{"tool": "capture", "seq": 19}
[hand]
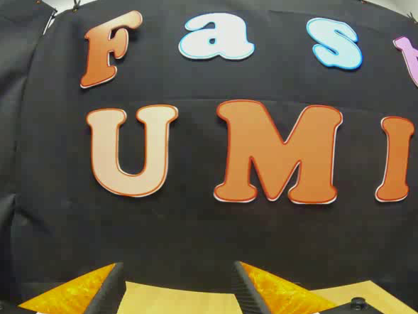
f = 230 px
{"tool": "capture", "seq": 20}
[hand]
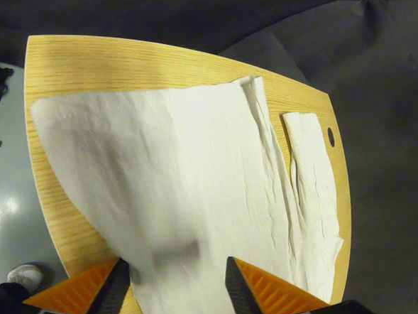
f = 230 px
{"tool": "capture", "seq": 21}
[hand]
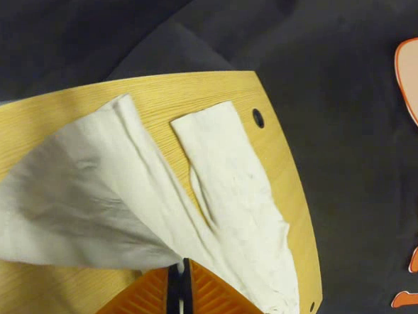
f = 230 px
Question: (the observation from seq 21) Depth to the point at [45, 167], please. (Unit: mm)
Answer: 175 millimetres

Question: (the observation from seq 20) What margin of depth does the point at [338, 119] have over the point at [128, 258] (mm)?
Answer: 526 millimetres

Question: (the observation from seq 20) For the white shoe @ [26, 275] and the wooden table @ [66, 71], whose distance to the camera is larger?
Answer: the white shoe

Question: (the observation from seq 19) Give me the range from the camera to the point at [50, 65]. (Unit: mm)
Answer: 687 millimetres

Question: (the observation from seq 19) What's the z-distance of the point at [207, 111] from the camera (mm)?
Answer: 631 millimetres

